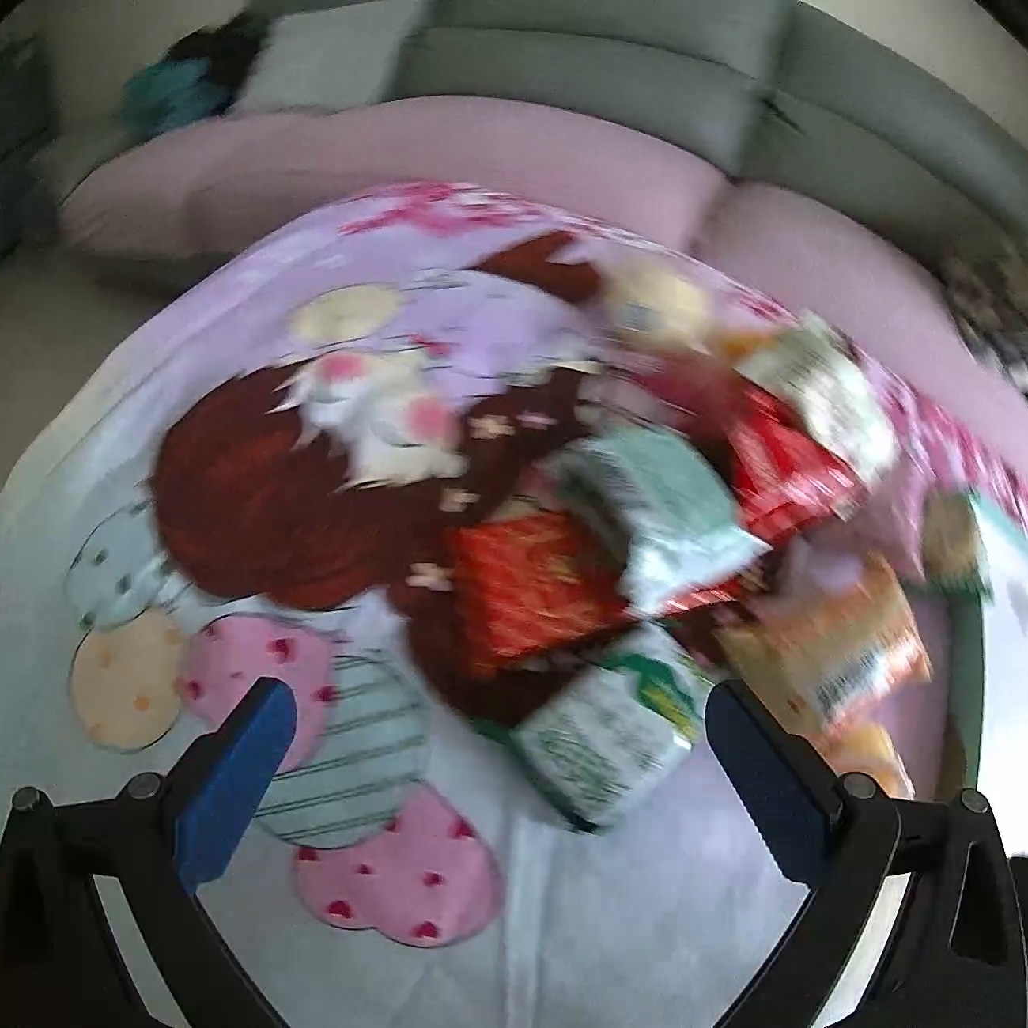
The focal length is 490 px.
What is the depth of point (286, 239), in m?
0.283
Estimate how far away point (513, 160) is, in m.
0.447
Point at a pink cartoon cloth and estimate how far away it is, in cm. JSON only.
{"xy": [422, 883], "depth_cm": 12.1}
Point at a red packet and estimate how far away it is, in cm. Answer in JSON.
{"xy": [537, 583], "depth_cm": 16.5}
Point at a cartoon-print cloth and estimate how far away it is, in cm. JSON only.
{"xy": [291, 415], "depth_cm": 19.8}
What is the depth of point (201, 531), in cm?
16.6
